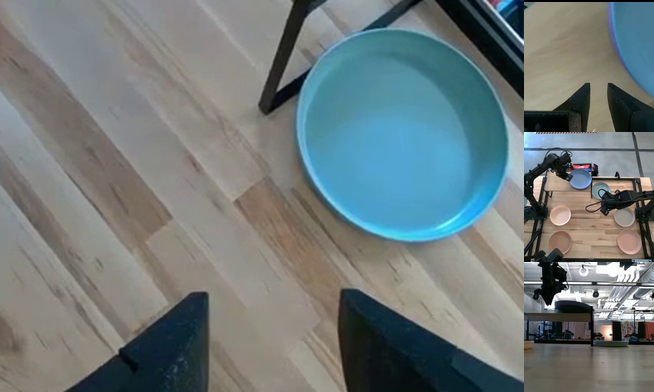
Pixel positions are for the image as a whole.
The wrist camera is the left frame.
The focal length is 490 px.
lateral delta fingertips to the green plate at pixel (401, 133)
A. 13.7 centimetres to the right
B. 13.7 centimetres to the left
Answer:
A.
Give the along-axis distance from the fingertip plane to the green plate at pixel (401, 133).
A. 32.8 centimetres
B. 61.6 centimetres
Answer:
A.
